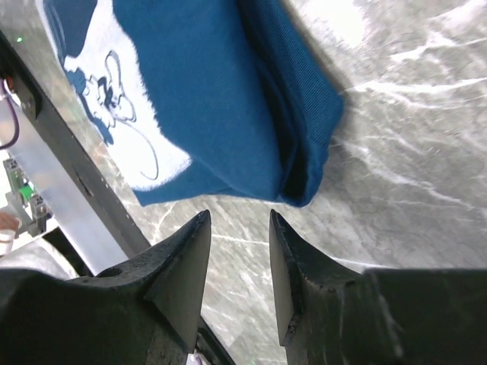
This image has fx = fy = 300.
jaw tip to the blue cloth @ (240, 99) distance	5.9 cm
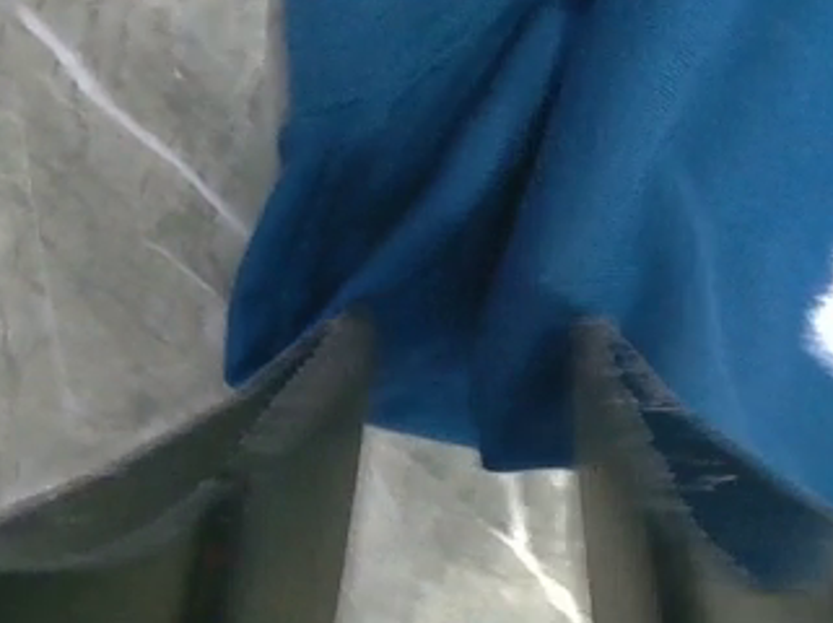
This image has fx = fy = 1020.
jaw tip to the blue cloth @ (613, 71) distance	4.7 cm
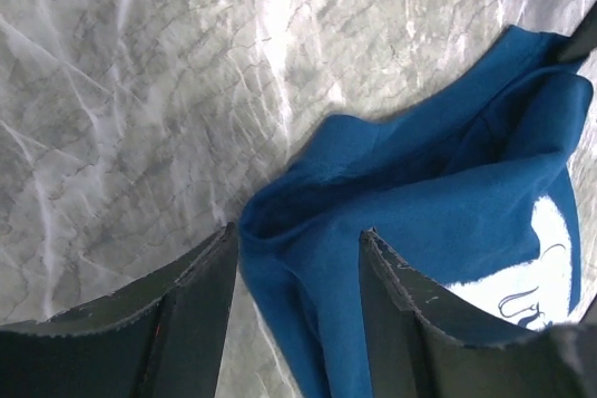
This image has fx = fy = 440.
jaw tip to the blue cloth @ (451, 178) distance	7.4 cm
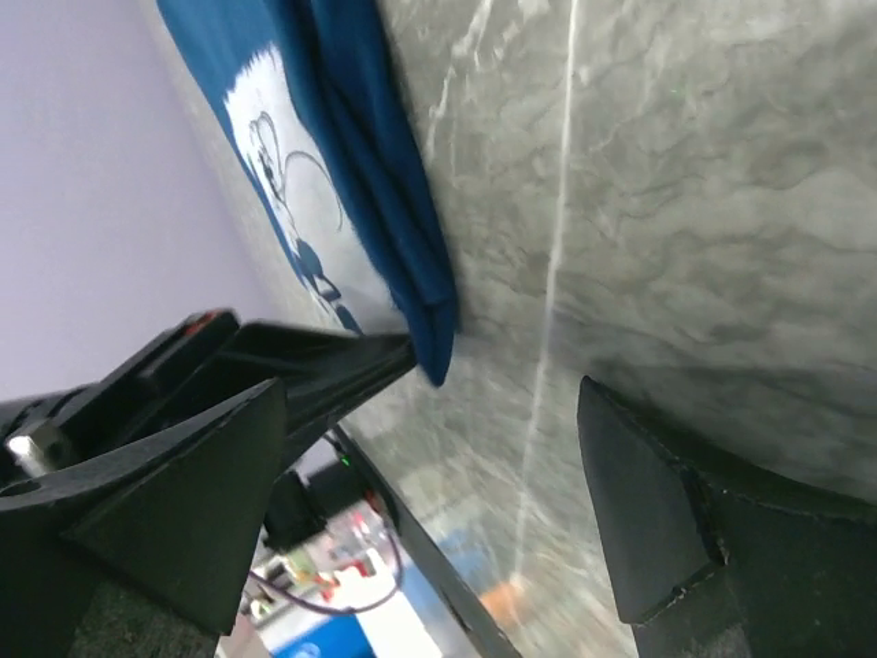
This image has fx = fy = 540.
jaw tip to the blue cloth @ (330, 41) distance	10.4 cm
